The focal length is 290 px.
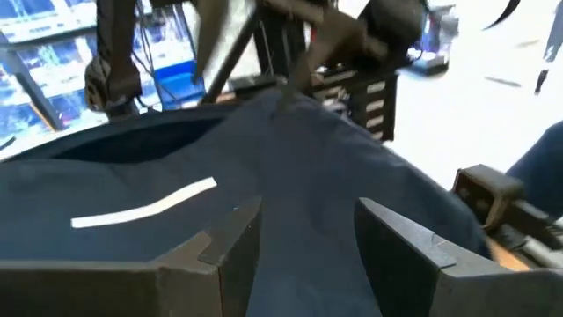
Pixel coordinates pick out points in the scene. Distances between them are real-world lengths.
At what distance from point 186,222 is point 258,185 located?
0.232 feet

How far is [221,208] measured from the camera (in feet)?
0.827

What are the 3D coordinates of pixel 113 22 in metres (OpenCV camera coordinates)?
(-0.233, -0.190, 0.385)

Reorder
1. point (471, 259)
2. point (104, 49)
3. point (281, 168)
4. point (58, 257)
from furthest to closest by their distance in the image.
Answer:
point (104, 49) > point (281, 168) > point (58, 257) > point (471, 259)

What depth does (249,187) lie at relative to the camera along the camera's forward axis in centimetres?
26.9

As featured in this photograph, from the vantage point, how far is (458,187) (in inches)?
10.74

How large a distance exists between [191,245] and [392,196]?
18.9 cm

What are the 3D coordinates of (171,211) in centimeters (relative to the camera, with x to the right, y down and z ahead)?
(-9.8, 4.4, 24.7)

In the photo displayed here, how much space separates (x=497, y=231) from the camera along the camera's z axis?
255mm

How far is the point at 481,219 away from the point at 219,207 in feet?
0.780

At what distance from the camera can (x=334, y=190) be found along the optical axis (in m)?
0.248

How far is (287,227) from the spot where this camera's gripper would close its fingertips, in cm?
13.1

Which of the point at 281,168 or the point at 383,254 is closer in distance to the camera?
the point at 383,254

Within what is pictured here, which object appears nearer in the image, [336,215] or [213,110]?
[336,215]

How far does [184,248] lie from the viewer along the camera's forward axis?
0.065m

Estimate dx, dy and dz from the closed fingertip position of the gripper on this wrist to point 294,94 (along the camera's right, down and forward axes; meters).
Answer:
(-0.003, -0.064, 0.083)

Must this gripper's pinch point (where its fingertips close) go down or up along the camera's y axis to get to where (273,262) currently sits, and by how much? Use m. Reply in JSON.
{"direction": "down", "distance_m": 0.057}

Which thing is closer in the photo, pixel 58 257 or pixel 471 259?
pixel 471 259

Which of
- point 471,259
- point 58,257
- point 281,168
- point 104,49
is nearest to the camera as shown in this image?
point 471,259

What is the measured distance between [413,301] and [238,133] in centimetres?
26.1

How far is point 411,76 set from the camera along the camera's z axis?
8.220 ft

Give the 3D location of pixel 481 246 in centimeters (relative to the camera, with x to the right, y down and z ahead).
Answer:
(12.7, 5.5, 18.1)

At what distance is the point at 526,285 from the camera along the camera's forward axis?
3.8 cm

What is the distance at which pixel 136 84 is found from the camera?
1.681 feet

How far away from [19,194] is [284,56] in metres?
0.509

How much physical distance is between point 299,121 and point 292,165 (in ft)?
0.173

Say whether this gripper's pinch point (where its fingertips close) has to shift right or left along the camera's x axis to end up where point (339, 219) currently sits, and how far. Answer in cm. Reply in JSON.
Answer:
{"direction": "right", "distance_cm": 3.5}
